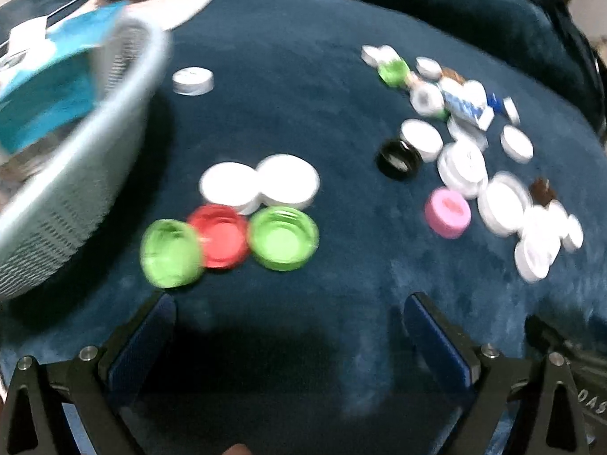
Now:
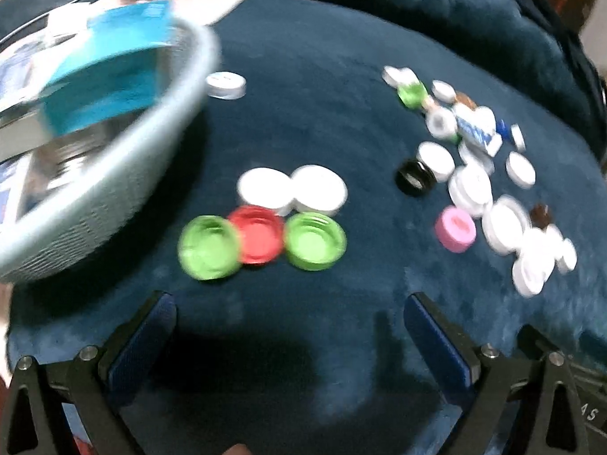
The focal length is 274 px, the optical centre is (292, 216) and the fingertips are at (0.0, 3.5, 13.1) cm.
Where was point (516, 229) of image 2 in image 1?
[516, 208]
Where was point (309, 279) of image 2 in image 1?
[282, 280]
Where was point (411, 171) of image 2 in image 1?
[394, 151]
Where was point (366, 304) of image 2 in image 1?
[347, 303]
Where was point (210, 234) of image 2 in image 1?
[172, 239]
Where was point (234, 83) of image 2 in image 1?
[201, 77]
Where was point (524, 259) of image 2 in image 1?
[526, 240]
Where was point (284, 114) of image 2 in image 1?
[255, 104]
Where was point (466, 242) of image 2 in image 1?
[460, 226]
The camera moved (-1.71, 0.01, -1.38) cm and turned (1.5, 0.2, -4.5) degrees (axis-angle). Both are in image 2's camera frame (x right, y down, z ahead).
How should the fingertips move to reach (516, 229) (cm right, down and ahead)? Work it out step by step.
In image 1: (516, 208)
Lens distortion: too large to triangulate
Depth ≈ 16.9 cm
Right of the camera ≈ 18.4 cm
Down from the camera ≈ 1.1 cm
Offset = (right, down, depth) - fingertips = (18.4, 1.1, 16.9) - (0.0, 3.5, 13.1) = (18.4, -2.4, 3.8) cm
Would closing now pinch that exact spot? no
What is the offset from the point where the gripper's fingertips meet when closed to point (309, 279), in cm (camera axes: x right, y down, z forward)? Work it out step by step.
In image 1: (282, 280)
Lens distortion: small
Without the rotation = (282, 280) rotated by (-1.5, -0.2, 4.5) degrees = (276, 287)
Parallax in x = 276 - 309 = -33 px
Pixels from centre = 276 - 292 = -16 px
Depth = (focal length × move right - pixels from centre × move ahead) / parallax = (274 × (-1.71) - (-16) × (-1.38)) / (-33) = (-468.54 - 22.08) / (-33) = -490.62 / (-33) = 14.9 cm
Right of the camera = (x - centre x) × depth / focal length = (309 - 292) × 14.9 / 274 = 0.9 cm
Down from the camera = (y - centre y) × depth / focal length = (279 - 216) × 14.9 / 274 = 3.4 cm
Offset = (right, down, depth) - fingertips = (0.9, 3.4, 14.9) - (0.0, 3.5, 13.1) = (0.9, -0.1, 1.8) cm
Would closing now pinch that exact spot? no
